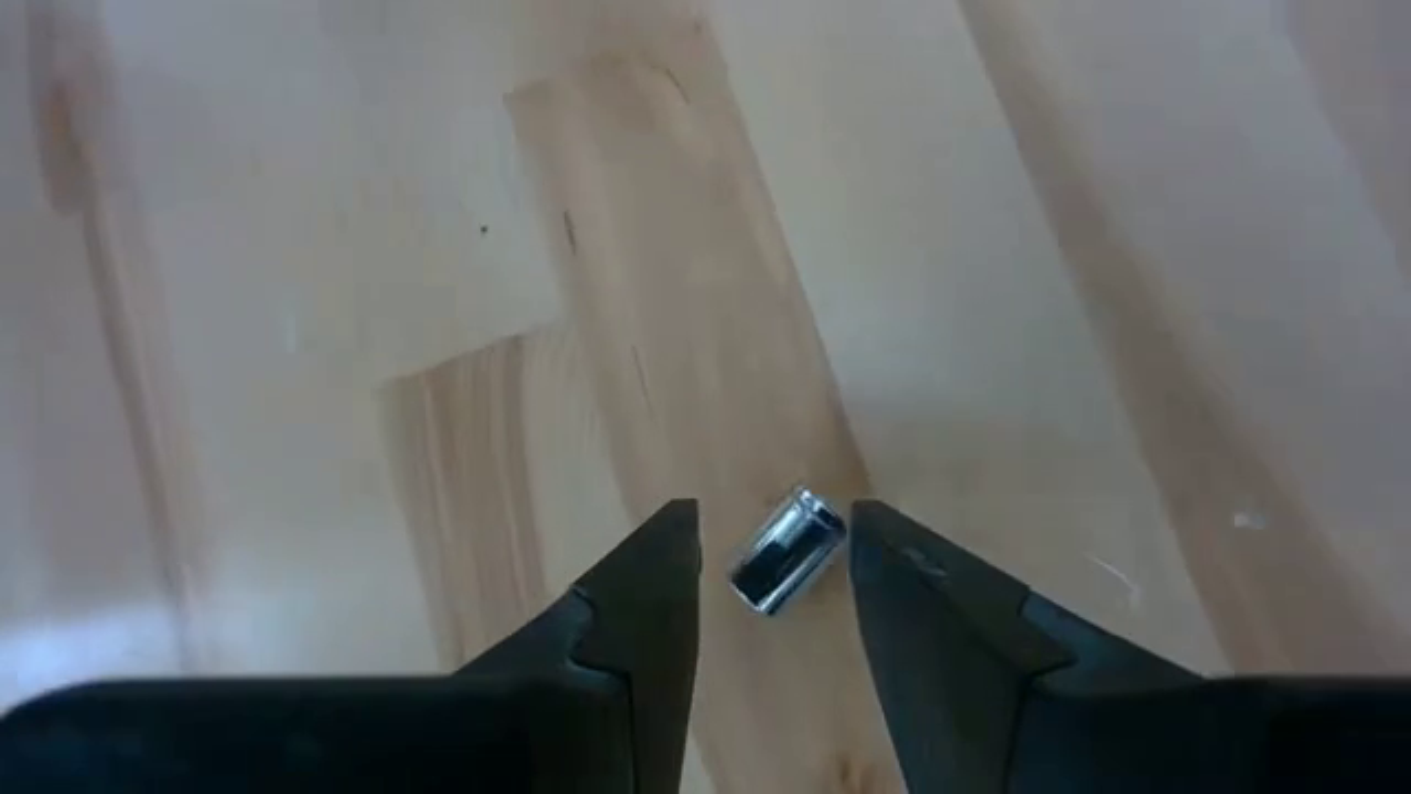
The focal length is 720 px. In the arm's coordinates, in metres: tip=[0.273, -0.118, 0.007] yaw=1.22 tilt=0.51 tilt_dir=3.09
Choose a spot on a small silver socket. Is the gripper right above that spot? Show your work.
Small silver socket: at (788, 554)
Spot straight below the gripper: (781, 526)
Error right in the picture ≈ 0.001 m
Error up in the picture ≈ -0.005 m
Picture right, in the arm's axes = (cos(yaw), sin(yaw)) = (cos(1.22), sin(1.22)) = (0.344, 0.939)
Picture up, in the arm's axes = (-sin(yaw), cos(yaw)) = (-0.939, 0.344)
Move = error right × picture right + error up × picture up = 0.001 × (0.344, 0.939) + (-0.005) × (-0.939, 0.344) = (0.005, -0.001) m
Goal = tip + move = (0.273, -0.118) + (0.005, -0.001) = (0.278, -0.119) m
Distance to move = √(0.005² + (-0.001)²) = 0.005 m
Lined up (within 0.02 m)? 0.005 < 0.02, so yes
